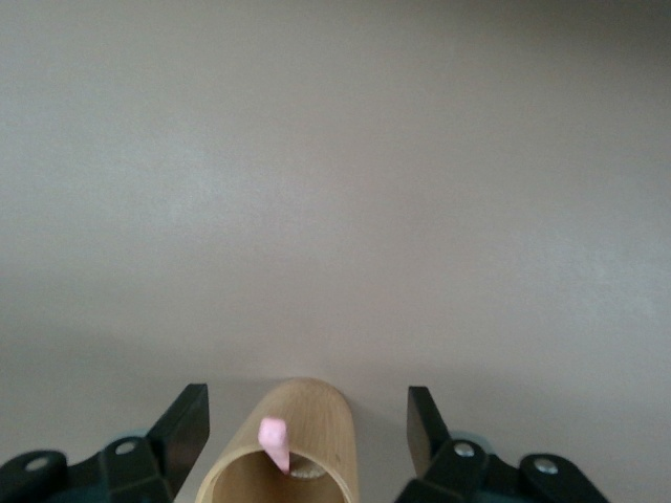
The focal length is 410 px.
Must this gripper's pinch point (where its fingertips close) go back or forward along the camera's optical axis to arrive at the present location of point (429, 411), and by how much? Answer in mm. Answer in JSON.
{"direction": "back", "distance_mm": 32}

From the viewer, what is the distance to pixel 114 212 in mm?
331

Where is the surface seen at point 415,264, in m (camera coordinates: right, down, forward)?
(0.062, 0.009, 0.325)

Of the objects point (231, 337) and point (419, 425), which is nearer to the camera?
point (419, 425)

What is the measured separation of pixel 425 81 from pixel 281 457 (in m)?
0.295

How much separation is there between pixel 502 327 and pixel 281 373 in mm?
180

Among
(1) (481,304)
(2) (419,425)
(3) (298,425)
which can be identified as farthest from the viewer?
(1) (481,304)

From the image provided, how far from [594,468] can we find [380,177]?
0.941 ft

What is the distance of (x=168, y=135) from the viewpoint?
0.333 meters

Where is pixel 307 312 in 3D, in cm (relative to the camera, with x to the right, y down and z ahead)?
(-2.4, 4.8, 32.5)

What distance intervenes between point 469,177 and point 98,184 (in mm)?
304

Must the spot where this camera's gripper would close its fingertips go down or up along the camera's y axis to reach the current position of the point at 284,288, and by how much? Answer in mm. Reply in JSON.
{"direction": "up", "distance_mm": 31}

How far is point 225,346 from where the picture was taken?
0.326 metres

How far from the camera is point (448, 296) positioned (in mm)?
324

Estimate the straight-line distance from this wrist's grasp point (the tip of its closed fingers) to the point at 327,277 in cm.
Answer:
16.7

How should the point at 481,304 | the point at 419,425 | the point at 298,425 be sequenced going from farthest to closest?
the point at 481,304
the point at 298,425
the point at 419,425

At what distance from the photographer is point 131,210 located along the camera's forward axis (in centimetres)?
33.1

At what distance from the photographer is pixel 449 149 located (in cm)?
32.8

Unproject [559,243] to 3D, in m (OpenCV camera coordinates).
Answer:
(0.177, -0.008, 0.324)

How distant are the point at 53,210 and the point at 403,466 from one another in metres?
0.353

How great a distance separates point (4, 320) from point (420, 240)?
0.346 metres

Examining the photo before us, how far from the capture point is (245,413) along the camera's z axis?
0.324 meters

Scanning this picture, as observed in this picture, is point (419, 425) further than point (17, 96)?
No

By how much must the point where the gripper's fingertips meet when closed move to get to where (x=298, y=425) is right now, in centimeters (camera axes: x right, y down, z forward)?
(-1.1, 3.7, 6.2)

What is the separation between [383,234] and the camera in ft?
1.071

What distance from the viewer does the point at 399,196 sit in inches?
12.88

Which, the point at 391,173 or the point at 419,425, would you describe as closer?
the point at 419,425
